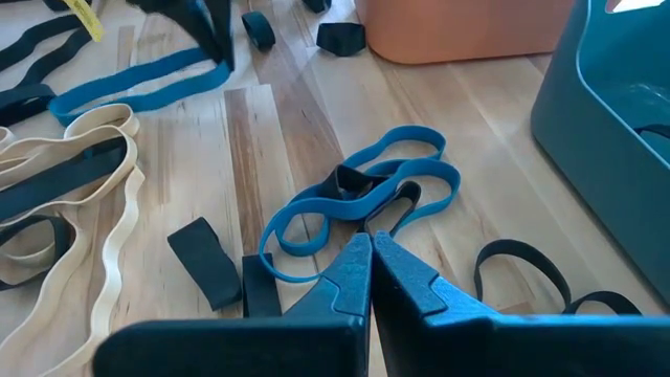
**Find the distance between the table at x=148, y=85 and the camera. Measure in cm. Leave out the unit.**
32.0

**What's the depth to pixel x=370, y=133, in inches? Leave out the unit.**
11.4

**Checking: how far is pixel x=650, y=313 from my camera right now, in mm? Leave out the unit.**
209

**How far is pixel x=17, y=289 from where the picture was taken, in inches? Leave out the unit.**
8.3

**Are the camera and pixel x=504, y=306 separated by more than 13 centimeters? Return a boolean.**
True

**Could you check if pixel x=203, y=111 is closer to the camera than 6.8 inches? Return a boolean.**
False

